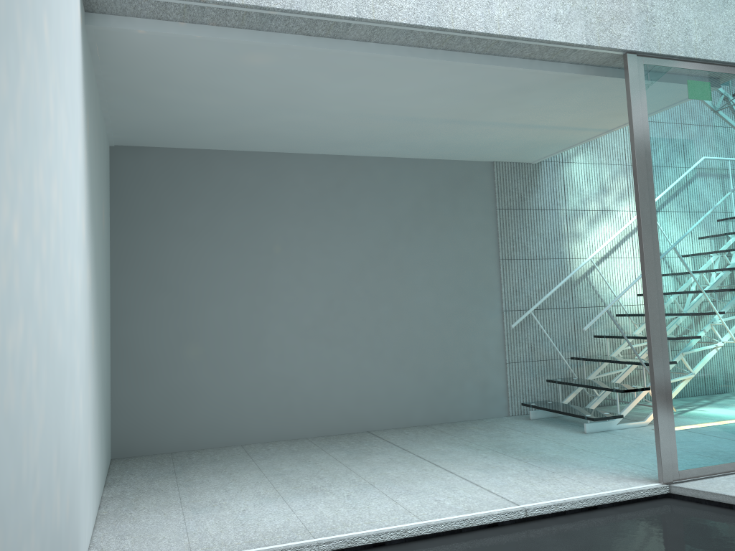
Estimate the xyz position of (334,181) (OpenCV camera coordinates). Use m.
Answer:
(-0.24, -0.52, 4.64)

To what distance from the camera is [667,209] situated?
309 cm

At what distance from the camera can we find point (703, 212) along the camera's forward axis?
3160mm

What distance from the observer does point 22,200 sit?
1.17m

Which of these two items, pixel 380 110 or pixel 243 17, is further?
pixel 380 110

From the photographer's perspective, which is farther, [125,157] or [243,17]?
[125,157]

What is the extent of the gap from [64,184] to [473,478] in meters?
2.33

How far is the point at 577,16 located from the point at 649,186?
0.88 meters

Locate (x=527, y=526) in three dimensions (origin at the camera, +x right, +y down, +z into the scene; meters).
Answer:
(0.65, 1.11, 2.59)

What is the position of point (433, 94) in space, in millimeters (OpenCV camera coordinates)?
(356, -863, 3448)

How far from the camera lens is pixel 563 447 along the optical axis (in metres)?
3.75

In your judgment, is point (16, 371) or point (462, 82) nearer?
point (16, 371)

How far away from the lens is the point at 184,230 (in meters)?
4.25

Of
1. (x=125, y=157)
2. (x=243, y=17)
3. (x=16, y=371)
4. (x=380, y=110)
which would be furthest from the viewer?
(x=125, y=157)

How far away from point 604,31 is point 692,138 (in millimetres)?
711

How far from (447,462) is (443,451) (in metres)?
0.27

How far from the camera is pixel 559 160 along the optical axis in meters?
5.30

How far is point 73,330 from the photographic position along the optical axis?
1.97 meters

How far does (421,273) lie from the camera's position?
479cm

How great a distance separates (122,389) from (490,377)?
2644 millimetres

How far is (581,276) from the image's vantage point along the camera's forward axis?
525cm

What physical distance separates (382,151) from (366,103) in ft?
3.50

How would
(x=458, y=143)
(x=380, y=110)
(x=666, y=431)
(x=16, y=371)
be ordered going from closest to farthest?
(x=16, y=371), (x=666, y=431), (x=380, y=110), (x=458, y=143)
